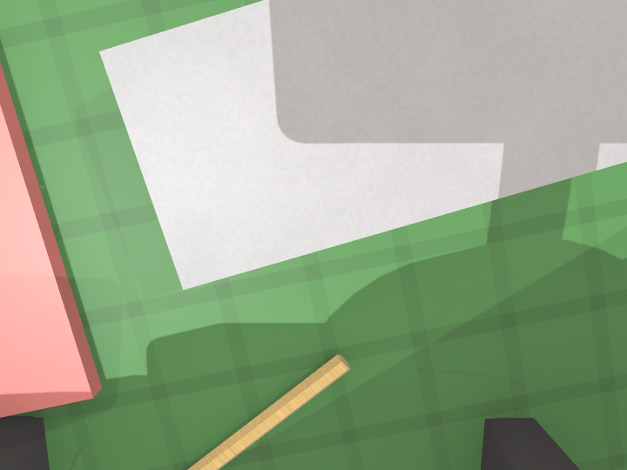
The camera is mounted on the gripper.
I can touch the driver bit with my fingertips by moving 0.002 m to the right, 0.012 m up and 0.001 m back.
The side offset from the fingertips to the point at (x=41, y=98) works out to 0.044 m to the left.
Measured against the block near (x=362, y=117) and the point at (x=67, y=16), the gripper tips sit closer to the block near (x=362, y=117).
